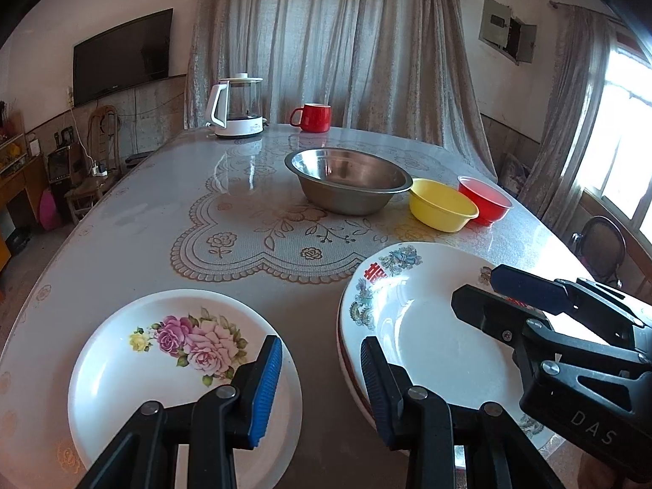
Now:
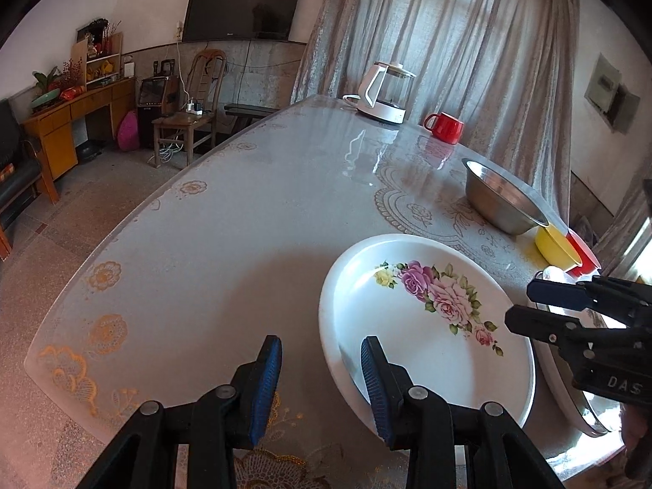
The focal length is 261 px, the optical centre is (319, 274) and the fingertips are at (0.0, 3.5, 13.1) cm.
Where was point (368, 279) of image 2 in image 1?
[123, 349]
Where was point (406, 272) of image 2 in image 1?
[163, 330]
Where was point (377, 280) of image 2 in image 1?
[133, 347]
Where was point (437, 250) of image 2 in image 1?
[186, 299]
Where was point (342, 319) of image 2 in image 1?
[95, 399]
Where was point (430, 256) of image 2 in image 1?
[183, 306]
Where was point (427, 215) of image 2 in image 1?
[230, 242]
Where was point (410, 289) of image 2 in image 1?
[165, 347]
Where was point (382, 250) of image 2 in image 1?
[131, 318]
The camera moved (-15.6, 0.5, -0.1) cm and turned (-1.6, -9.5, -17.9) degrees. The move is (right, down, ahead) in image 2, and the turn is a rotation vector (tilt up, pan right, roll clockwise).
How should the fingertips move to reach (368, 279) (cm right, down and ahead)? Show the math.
Match in image 1: (123, 349)
Lens distortion: too large to triangulate
Estimated depth ~ 16.5 cm
Right of the camera = (x - centre x) * depth / focal length = (368 - 319) * 16.5 / 261 = 3.1 cm
Down from the camera = (y - centre y) * depth / focal length = (279 - 274) * 16.5 / 261 = 0.3 cm
Offset = (right, down, depth) - fingertips = (3.1, 0.3, 16.5) - (0.0, 3.5, 13.1) = (3.1, -3.2, 3.4) cm
Between the fingers? no
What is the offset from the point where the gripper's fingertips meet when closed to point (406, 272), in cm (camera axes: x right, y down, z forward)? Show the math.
Match in image 1: (163, 330)
Lens distortion: too large to triangulate
Estimated depth ~ 18.1 cm
Right of the camera ~ 6.3 cm
Down from the camera ~ -0.2 cm
Offset = (right, down, depth) - fingertips = (6.3, -0.2, 18.1) - (0.0, 3.5, 13.1) = (6.3, -3.7, 5.0) cm
Between the fingers? no
